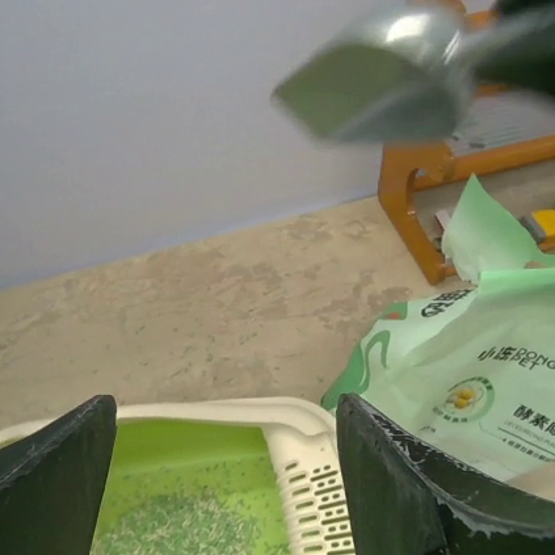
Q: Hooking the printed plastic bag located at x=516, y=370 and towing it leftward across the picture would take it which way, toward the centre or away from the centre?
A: Toward the centre.
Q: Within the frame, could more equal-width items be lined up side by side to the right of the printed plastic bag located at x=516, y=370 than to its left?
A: No.
